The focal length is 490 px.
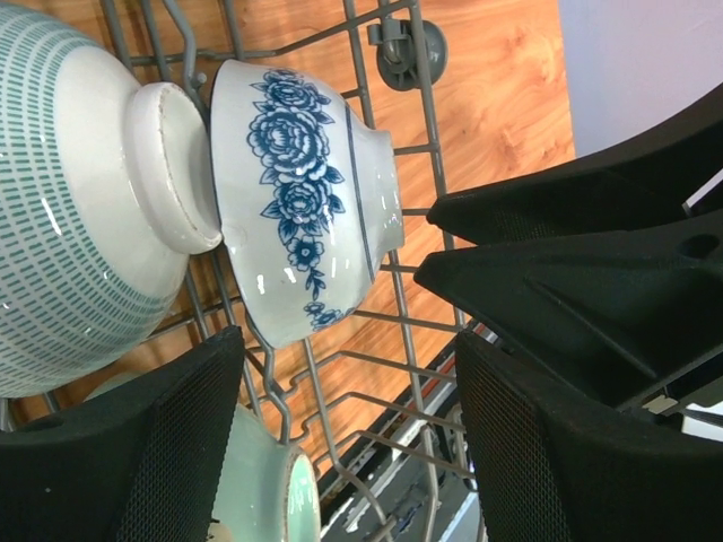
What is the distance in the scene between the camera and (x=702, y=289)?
14.2 centimetres

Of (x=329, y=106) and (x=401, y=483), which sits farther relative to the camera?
(x=401, y=483)

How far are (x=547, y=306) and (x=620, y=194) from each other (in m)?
0.051

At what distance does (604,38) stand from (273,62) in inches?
17.59

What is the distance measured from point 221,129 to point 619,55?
54.5 centimetres

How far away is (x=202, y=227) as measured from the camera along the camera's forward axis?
13.7 centimetres

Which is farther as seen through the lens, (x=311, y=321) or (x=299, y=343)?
(x=299, y=343)

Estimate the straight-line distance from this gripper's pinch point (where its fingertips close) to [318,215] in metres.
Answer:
0.040

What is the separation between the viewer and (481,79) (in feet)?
1.356

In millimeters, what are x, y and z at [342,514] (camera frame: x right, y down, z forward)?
(-13, 165, 327)

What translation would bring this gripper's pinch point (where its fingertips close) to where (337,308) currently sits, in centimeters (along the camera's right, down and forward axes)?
(-0.5, -0.6, 3.4)

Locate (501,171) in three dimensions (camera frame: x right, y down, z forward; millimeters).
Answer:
(127, -91, 450)

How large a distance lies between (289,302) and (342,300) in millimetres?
24

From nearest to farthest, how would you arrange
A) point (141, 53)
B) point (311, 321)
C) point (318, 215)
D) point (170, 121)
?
point (170, 121), point (318, 215), point (311, 321), point (141, 53)

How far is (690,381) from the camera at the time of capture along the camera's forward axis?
16.0 cm

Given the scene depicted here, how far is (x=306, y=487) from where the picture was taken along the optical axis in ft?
0.615

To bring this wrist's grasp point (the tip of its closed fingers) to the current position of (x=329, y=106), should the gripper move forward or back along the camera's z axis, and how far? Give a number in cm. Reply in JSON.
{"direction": "forward", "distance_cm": 2.2}

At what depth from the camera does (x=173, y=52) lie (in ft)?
0.716

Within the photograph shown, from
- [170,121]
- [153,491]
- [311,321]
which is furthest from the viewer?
[311,321]

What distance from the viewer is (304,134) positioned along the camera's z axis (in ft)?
0.521

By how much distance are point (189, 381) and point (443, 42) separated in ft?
0.608

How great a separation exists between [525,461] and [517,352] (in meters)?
0.091

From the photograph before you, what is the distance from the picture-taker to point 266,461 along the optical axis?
0.163 meters

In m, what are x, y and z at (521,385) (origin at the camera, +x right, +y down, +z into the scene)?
(0.032, 0.023, 0.097)

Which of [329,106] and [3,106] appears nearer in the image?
[3,106]

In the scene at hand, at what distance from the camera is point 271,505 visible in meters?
0.153

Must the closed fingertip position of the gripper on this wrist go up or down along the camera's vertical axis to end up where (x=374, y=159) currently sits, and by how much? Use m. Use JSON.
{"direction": "up", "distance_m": 0.061}
